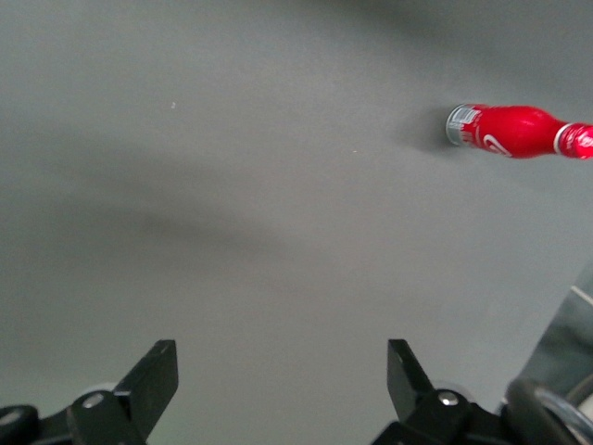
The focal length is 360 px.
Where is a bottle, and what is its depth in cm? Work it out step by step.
Position in the image: (517, 130)
Edge pixels: (518, 158), (520, 106)
Size in the image = √((520 − 518)² + (158 − 106)²) = 52 px
True size ≈ 4.9 cm
Distance = focal length × true size / size in the image = 360 × 4.9 / 52 = 33.9 cm
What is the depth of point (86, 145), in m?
0.394
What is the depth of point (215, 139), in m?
0.410
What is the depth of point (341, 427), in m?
0.583
